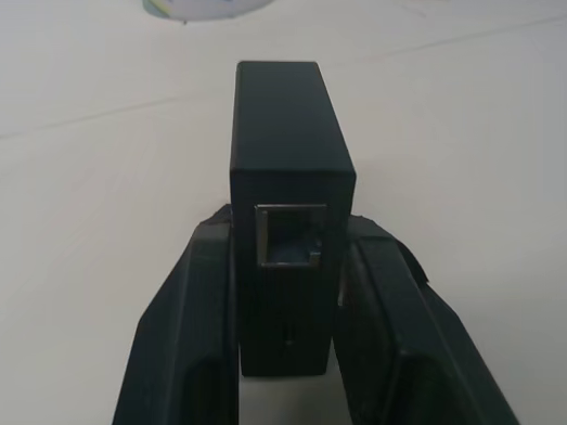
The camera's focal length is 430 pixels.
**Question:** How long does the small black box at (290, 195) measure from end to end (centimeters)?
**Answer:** ~7.1 cm

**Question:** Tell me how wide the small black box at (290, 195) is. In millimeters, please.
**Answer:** ~19 mm

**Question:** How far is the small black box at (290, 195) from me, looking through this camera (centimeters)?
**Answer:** ~7.0 cm

